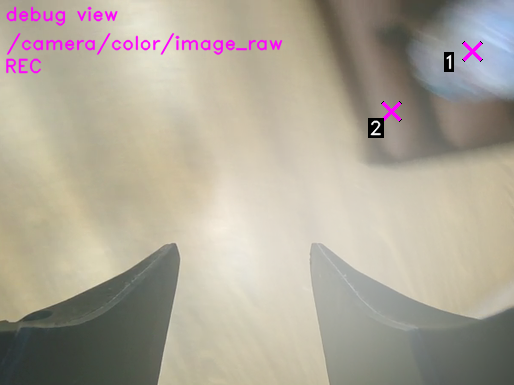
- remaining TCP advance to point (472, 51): 11.0 cm
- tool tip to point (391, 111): 20.0 cm
